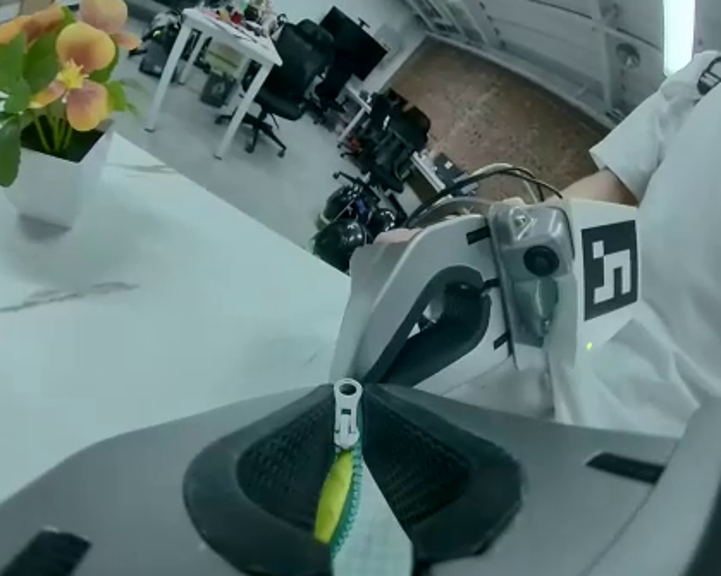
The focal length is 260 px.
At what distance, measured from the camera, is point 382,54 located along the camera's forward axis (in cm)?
331.3

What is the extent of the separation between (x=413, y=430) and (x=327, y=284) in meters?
0.237

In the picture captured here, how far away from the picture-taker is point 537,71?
2.287 metres

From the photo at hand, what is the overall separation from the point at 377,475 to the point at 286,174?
2.247m

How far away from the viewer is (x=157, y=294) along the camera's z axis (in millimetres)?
160

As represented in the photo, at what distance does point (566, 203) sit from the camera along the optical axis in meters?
0.111

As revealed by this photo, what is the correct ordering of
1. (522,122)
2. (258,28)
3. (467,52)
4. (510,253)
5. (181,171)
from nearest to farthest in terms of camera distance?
1. (510,253)
2. (181,171)
3. (258,28)
4. (522,122)
5. (467,52)

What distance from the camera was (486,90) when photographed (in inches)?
110.95

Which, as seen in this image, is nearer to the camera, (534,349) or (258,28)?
(534,349)

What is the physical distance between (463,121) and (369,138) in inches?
56.76

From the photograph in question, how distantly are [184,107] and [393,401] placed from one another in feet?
8.147

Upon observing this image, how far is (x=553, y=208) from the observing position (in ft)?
0.383

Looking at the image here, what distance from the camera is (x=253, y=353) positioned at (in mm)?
193

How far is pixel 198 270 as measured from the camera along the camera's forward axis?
0.641 feet

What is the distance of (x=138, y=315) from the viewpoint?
143 millimetres

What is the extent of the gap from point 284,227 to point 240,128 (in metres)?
1.221

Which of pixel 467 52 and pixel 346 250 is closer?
pixel 346 250

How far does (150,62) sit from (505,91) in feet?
13.327

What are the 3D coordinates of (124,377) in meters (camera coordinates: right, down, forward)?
(-0.139, 0.058, 0.119)

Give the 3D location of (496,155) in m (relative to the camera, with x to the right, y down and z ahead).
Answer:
(1.740, -1.631, 2.826)

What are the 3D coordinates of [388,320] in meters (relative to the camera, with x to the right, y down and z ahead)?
(0.012, 0.015, 0.115)

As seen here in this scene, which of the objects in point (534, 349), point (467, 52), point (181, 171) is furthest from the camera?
point (467, 52)

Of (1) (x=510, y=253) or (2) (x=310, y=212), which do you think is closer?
(1) (x=510, y=253)
